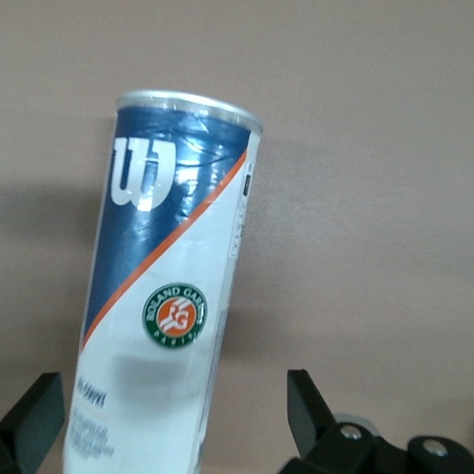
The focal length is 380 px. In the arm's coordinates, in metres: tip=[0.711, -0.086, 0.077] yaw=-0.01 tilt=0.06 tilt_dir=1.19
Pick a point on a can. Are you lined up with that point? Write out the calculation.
Can: pixel (184, 148)
Going straight down, the gripper lands at: (175, 375)
Offset right in the picture ≈ 0.006 m
Offset up in the picture ≈ 0.096 m
Picture right, in the arm's axes = (cos(yaw), sin(yaw)) = (cos(-0.01), sin(-0.01)) = (1.000, -0.010)
Picture up, in the arm's axes = (-sin(yaw), cos(yaw)) = (0.010, 1.000)
Move = offset right × picture right + offset up × picture up = 0.006 × (1.000, -0.010) + 0.096 × (0.010, 1.000) = (0.007, 0.096) m
New position = tip + move = (0.711, -0.086) + (0.007, 0.096) = (0.718, 0.010) m
Distance to move = √(0.007² + 0.096²) = 0.096 m
Lined up (within 0.02 m)? 0.096 ≥ 0.02, so no
